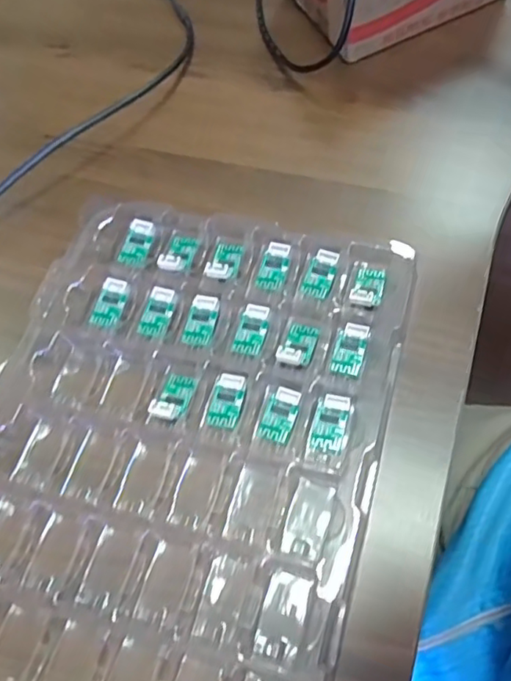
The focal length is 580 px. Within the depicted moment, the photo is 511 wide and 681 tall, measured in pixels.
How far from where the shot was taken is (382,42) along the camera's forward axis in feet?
1.390

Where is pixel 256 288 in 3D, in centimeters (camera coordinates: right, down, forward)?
(0.4, -3.1, 34.8)

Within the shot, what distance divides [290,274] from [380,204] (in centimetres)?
8.9

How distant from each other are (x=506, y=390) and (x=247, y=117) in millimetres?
864

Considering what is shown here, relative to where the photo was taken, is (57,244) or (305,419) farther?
(57,244)

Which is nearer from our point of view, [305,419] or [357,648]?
[357,648]

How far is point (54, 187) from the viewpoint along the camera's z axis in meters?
0.418

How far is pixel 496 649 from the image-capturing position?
0.352 metres

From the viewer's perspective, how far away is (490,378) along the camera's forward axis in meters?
1.085

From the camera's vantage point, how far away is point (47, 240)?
401 mm

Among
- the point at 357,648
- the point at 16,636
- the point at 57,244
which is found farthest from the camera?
the point at 57,244

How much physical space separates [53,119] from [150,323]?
203mm

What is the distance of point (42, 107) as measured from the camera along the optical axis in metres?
0.462

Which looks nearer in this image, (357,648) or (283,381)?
(357,648)

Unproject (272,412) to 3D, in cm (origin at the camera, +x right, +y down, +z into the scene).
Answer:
(1.2, 3.8, 31.0)

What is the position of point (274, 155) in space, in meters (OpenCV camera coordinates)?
(0.017, -0.126, 0.398)

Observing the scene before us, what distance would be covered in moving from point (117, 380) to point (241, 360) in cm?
7.4

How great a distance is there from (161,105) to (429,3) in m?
0.208

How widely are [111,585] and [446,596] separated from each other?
212 mm

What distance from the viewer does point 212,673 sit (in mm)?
273

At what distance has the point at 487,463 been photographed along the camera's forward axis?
0.466 metres

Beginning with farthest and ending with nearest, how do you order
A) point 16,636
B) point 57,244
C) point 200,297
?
point 57,244 > point 200,297 > point 16,636

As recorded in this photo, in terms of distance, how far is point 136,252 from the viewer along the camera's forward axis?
0.374 metres
